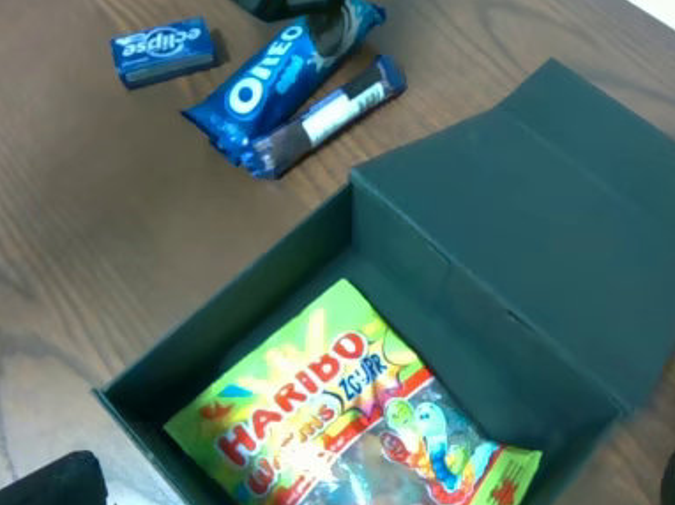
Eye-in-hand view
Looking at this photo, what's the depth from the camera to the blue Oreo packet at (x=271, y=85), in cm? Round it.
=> Approximately 42 centimeters.
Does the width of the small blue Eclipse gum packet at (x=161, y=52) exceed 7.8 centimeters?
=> No.
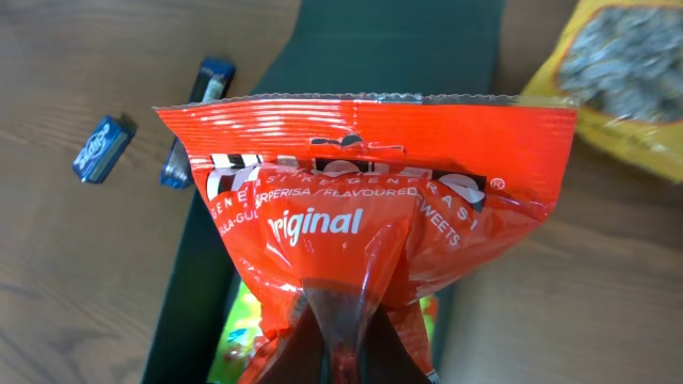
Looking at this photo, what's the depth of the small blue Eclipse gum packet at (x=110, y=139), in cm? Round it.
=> Approximately 40 centimeters.
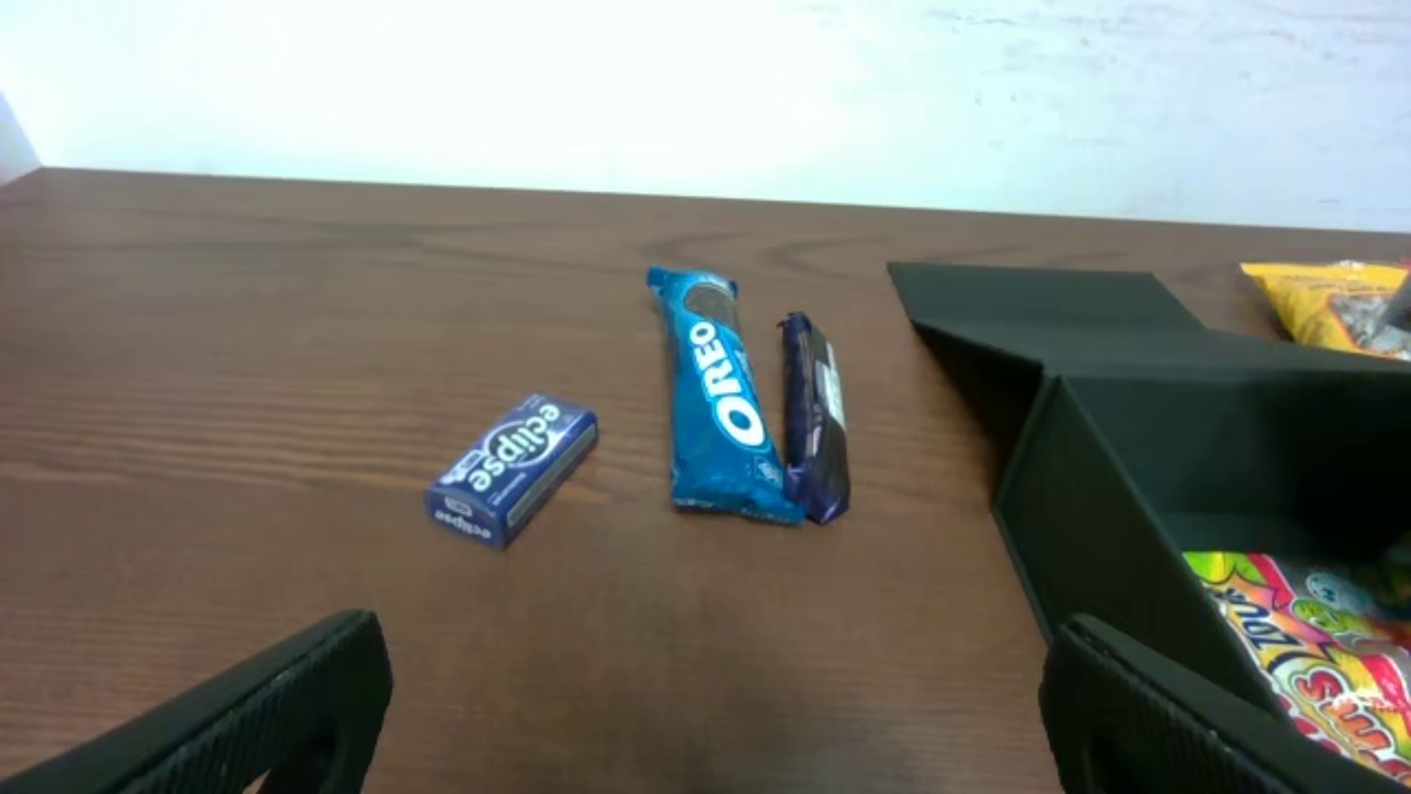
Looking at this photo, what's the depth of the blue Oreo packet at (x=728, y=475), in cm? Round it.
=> Approximately 30 centimeters.
